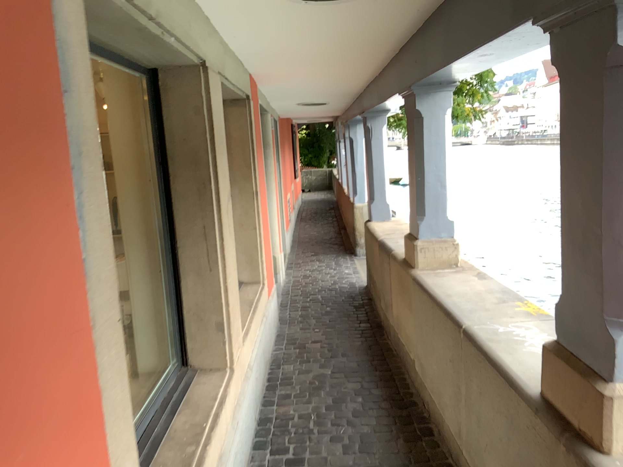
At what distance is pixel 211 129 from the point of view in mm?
2297

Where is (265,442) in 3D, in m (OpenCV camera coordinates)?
(-0.21, 1.06, 2.65)

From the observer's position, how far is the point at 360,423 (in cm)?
280

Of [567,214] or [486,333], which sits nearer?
[567,214]

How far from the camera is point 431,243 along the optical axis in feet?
10.8

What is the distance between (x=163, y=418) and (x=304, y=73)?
2867 millimetres

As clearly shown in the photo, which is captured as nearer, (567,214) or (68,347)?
(68,347)

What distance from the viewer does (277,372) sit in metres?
3.54

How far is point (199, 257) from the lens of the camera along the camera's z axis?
2367 mm

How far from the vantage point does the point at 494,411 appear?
1889 millimetres

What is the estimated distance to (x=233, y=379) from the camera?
2426 millimetres

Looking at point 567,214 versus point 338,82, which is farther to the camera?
point 338,82

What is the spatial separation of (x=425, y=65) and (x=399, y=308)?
1705 millimetres

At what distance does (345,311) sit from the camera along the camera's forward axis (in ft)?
15.8

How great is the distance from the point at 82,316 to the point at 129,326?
1508 mm

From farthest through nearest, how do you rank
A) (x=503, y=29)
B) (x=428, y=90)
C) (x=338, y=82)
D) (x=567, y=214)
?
1. (x=338, y=82)
2. (x=428, y=90)
3. (x=503, y=29)
4. (x=567, y=214)

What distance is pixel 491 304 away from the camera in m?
2.42

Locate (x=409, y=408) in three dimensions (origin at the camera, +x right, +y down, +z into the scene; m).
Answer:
(0.58, 0.99, 2.95)

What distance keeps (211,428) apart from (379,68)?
293cm

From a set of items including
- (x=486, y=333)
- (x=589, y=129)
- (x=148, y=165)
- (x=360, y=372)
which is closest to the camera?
(x=589, y=129)

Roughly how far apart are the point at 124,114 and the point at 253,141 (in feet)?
5.29

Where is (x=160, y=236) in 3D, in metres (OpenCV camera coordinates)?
(-0.66, 0.01, 2.37)

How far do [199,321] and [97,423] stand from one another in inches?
57.6
